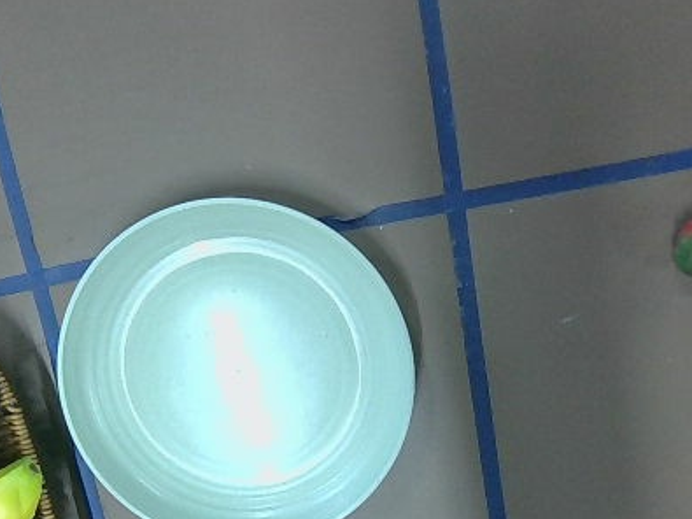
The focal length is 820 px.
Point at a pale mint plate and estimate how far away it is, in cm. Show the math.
Pixel: (239, 374)
Edge pixels: (58, 372), (414, 372)
Span in pixels = 414 - 58 = 356 px
Real span ~ 19.6 cm
Depth = focal length * real span / span in pixels = 820 * 19.6 / 356 = 45.1 cm
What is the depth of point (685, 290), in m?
0.433
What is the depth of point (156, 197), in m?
0.448
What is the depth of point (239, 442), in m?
0.471
